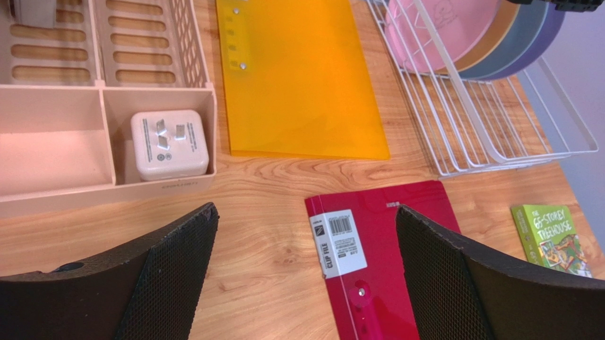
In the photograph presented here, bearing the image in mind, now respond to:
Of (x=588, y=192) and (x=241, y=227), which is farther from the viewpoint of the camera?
(x=588, y=192)

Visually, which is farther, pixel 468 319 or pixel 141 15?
pixel 141 15

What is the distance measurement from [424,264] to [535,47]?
0.586 meters

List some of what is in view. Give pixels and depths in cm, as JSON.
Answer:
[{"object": "green book", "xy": [550, 237], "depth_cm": 52.1}, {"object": "white charger", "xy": [170, 145], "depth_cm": 25.7}]

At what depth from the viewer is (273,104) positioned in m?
0.382

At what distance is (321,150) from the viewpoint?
39.5cm

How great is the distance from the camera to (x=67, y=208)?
257 millimetres

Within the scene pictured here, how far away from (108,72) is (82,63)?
0.87 inches

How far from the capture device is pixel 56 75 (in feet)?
0.958

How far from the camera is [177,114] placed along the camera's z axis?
0.873 ft

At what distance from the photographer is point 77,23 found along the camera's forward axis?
318 millimetres

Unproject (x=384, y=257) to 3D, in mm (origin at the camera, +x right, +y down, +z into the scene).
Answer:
(95, 104, 378)

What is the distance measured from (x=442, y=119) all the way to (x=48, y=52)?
55.4cm

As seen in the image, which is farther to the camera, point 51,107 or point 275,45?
point 275,45

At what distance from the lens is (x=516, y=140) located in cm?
63.1

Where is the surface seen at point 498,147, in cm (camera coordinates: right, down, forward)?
(37.5, -5.0, 59.3)

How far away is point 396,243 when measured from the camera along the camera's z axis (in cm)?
39.6

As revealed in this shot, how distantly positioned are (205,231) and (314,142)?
274 mm
